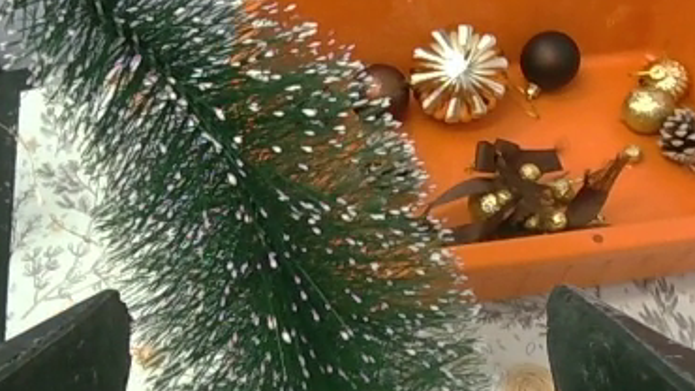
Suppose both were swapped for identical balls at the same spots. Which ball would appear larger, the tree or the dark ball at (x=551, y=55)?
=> The tree
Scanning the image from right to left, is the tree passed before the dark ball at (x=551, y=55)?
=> No
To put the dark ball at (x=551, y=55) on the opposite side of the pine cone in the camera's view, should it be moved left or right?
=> Right
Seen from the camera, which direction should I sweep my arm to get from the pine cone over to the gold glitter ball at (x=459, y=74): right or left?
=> Left
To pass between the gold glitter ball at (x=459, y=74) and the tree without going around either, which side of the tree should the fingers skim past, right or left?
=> Right
